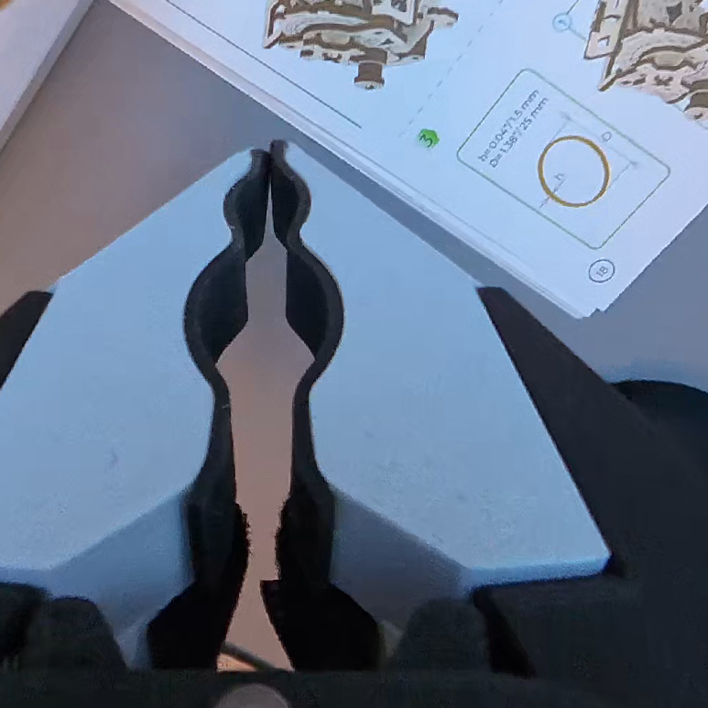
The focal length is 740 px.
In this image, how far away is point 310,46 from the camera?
0.509 ft

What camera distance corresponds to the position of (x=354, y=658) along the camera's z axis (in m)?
0.222

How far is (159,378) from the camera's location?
0.273 ft

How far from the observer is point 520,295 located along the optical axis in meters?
0.194

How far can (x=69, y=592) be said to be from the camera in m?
0.066

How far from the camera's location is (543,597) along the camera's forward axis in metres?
0.069

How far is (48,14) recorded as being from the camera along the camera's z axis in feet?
0.482

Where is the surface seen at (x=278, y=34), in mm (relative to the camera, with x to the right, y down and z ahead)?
(-17, -72, 153)

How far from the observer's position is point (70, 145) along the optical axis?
16.3 cm

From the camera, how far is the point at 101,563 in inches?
2.69
